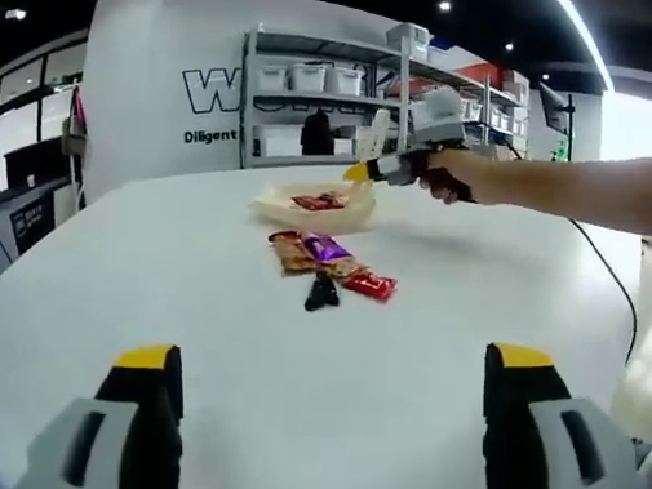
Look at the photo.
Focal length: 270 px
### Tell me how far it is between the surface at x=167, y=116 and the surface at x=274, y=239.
2.46 meters.

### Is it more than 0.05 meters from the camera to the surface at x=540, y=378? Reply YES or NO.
YES.

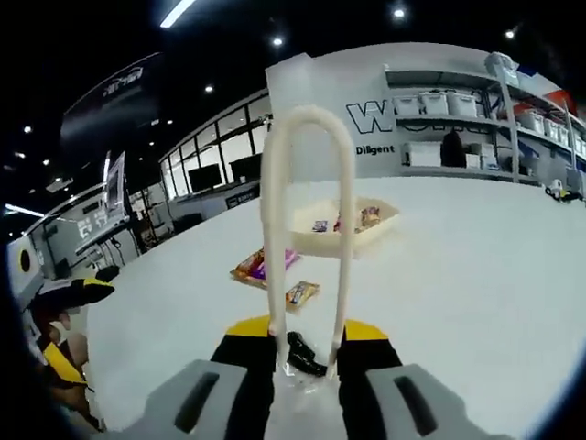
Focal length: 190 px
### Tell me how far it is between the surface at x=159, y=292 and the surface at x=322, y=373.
0.28 meters.

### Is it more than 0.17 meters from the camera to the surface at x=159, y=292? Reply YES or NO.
YES.

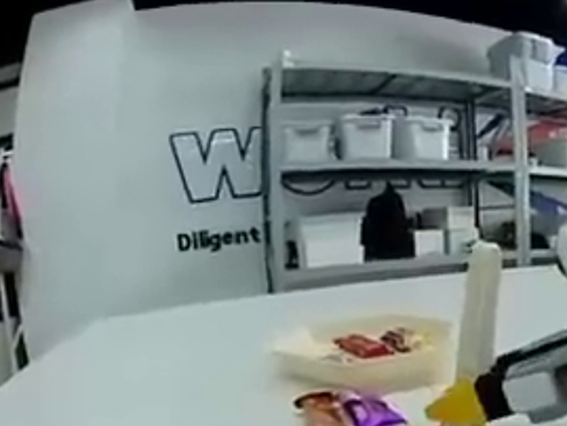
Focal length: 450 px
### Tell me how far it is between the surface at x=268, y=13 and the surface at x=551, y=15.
2.24 meters.

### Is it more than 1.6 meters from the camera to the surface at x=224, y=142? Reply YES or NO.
YES.

